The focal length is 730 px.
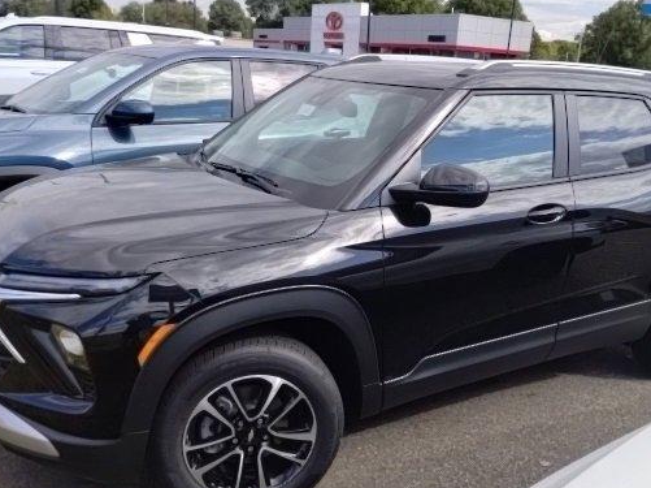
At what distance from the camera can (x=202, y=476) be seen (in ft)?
9.09

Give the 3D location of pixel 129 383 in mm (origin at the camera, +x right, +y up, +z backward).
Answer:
(-663, -470, -2496)

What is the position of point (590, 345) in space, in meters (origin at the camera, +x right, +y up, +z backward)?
(1.40, -0.53, -3.84)

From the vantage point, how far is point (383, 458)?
3.34 metres

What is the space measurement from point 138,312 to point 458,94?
5.71 ft

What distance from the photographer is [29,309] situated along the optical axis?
2.49 meters

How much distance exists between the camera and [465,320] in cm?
325

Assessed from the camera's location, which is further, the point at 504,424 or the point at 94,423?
the point at 504,424

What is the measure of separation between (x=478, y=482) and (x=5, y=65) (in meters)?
8.86

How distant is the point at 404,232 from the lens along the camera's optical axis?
301 centimetres

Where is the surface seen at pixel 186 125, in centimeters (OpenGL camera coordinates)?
(-102, 87, -545)

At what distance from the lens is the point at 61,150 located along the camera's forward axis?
4.80 metres

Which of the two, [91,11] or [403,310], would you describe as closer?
[403,310]

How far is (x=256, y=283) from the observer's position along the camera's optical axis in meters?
2.64

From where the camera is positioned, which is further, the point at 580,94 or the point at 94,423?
the point at 580,94

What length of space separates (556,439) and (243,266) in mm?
1936

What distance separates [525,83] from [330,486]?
6.84 ft

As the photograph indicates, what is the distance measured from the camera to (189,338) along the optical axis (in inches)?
99.4

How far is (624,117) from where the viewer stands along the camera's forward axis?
391cm

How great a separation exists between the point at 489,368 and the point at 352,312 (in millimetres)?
909

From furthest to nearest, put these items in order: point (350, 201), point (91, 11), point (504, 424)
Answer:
1. point (91, 11)
2. point (504, 424)
3. point (350, 201)

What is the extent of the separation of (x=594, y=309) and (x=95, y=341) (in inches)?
98.6

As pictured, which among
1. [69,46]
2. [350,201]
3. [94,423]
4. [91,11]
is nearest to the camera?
[94,423]
